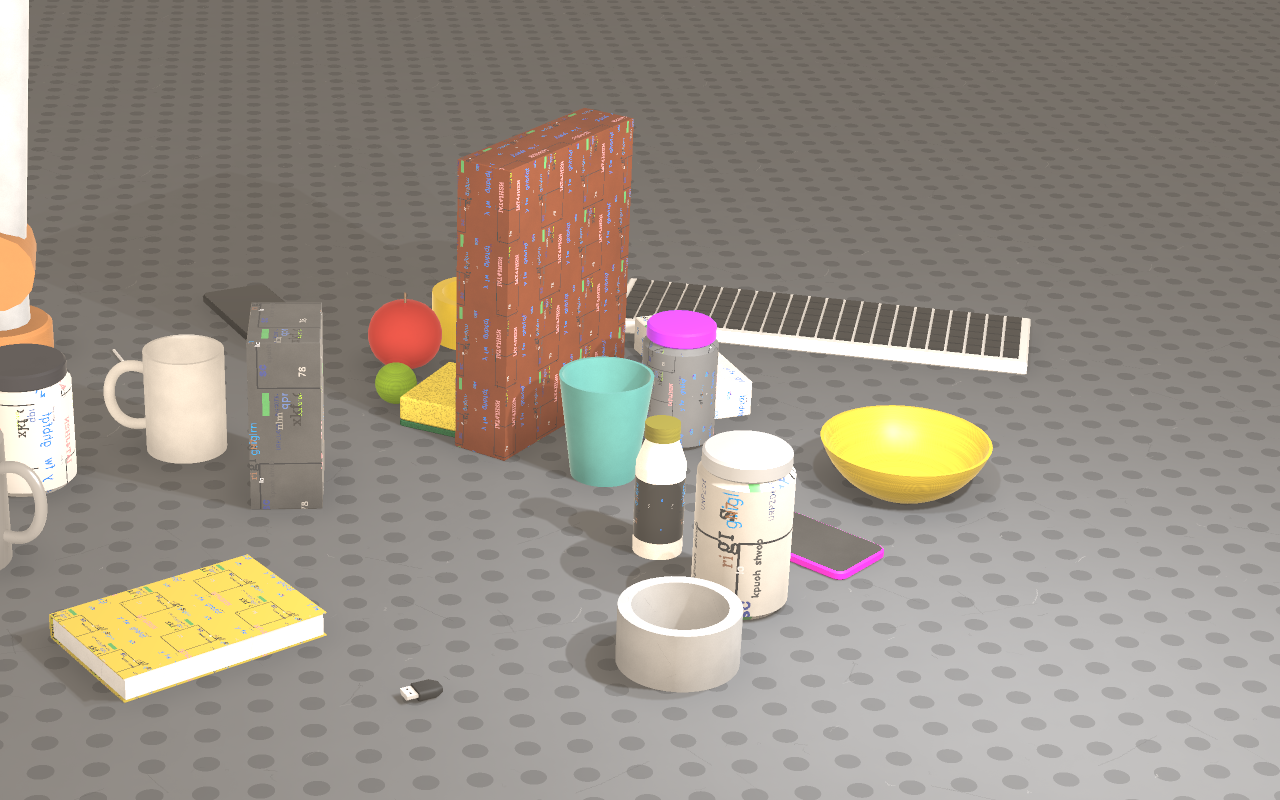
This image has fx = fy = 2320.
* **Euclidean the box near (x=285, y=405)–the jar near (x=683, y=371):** 37 cm.
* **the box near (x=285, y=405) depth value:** 198 cm.
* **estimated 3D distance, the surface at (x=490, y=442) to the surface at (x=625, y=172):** 29 cm.
